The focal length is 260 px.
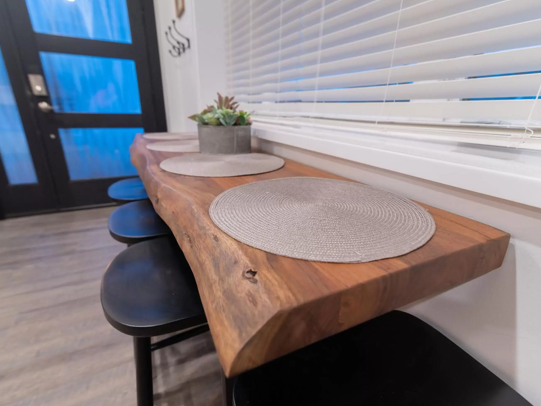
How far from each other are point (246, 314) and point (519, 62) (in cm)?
63

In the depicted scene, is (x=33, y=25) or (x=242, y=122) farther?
(x=33, y=25)

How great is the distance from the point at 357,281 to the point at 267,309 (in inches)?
4.5

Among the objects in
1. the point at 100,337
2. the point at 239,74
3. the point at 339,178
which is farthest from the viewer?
the point at 239,74

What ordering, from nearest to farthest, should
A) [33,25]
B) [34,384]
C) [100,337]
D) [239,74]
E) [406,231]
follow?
[406,231] → [34,384] → [100,337] → [239,74] → [33,25]

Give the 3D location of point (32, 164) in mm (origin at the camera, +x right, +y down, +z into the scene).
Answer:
(-2076, -337, 2224)

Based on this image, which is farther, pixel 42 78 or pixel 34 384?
pixel 42 78

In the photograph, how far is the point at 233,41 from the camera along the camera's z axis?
5.38 ft

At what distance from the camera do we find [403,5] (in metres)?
0.64

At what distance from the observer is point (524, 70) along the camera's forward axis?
46 centimetres

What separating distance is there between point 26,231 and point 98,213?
520 mm

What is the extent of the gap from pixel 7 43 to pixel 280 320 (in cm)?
295

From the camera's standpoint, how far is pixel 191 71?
1865 mm

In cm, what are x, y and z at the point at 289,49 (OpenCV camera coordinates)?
(8, -65, 109)

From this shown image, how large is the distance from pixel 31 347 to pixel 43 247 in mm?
1000

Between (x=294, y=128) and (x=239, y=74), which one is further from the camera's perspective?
(x=239, y=74)

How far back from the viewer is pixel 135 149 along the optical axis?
1.26 metres

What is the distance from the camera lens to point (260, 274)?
0.31 metres

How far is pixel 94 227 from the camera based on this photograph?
6.95 ft

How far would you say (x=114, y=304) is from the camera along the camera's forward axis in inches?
22.5

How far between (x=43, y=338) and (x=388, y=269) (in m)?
1.46

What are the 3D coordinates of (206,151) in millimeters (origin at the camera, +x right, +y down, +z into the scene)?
(-266, -213, 1059)

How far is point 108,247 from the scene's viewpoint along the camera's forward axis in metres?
1.84
